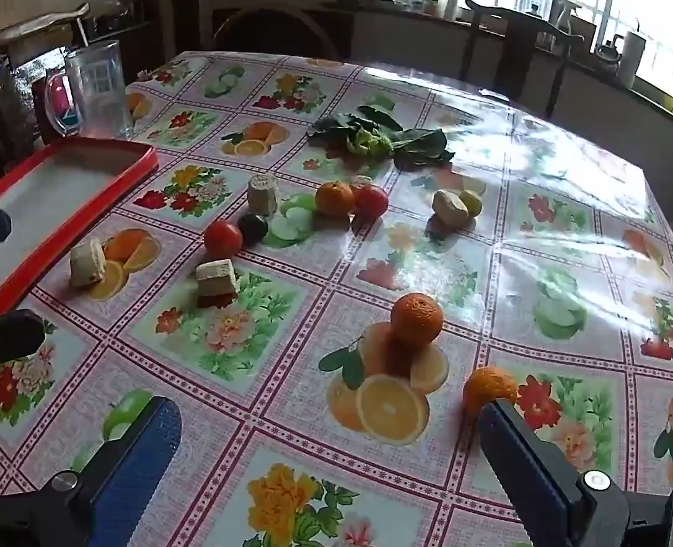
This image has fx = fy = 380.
Query: Quick one: the spot at (310, 288) or the spot at (183, 158), which is farther out from the camera?
Result: The spot at (183, 158)
Query: Estimate how far from the lens the spot at (170, 266) is. Measure in centimetres.
Result: About 29.5 centimetres
Query: Estimate how far from the lens the spot at (372, 337) is. Measure in centimetres.
Result: About 26.6 centimetres
